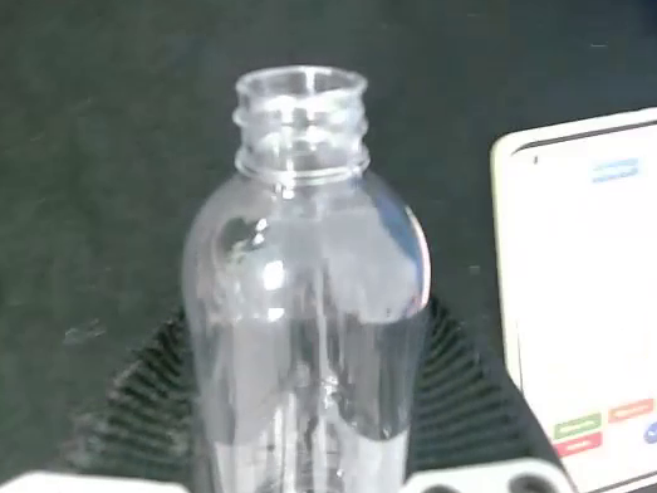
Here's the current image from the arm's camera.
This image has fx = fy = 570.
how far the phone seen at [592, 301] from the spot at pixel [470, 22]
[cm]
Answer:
11.9 cm
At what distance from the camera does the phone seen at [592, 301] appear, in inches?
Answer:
9.0 in
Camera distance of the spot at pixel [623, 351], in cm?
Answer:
23.7 cm
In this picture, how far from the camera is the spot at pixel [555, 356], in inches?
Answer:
9.1 in
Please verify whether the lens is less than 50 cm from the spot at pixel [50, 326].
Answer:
yep
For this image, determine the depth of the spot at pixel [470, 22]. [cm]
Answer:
20.2 cm
